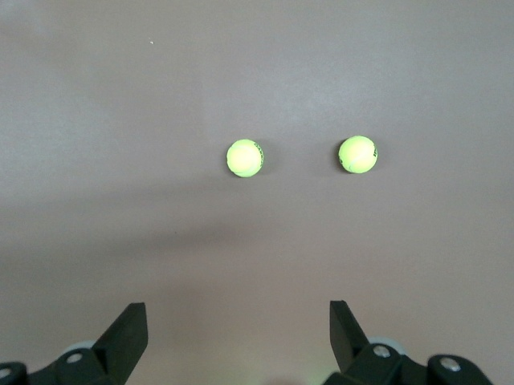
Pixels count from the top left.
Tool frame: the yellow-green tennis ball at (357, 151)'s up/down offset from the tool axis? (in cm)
8.8 centimetres up

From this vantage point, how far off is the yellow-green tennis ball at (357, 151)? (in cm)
around 54.3 centimetres

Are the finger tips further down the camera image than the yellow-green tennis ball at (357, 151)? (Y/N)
Y

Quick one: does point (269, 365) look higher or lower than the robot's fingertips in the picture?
lower

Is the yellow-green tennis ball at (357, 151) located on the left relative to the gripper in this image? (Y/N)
N

